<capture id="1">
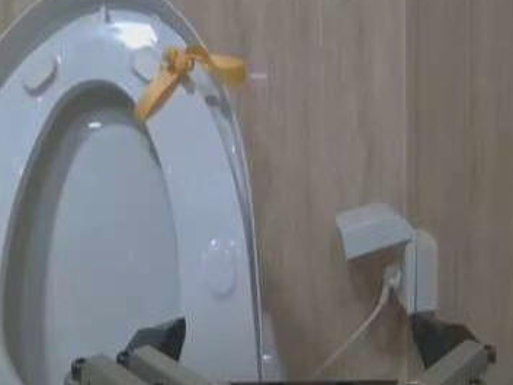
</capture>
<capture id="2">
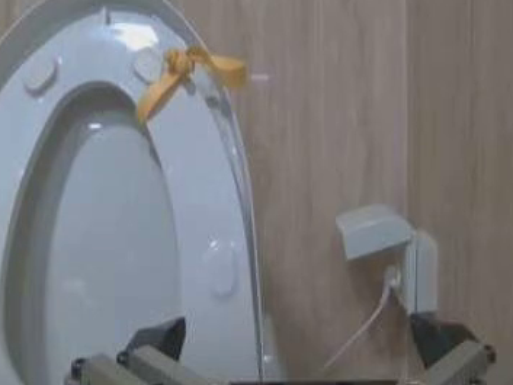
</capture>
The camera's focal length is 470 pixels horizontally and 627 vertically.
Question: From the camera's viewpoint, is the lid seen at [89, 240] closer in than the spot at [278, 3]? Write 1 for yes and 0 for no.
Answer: 1

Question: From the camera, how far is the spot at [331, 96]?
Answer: Around 89 cm.

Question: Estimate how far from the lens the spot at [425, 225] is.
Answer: Around 81 cm.

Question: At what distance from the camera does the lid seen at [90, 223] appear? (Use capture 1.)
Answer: Around 61 cm.

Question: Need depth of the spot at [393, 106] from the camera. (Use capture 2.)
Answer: Around 89 cm.

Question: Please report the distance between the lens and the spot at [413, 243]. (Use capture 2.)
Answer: Around 77 cm.

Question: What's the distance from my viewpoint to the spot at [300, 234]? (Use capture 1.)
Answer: Around 92 cm.

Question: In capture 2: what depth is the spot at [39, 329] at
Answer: Around 59 cm.

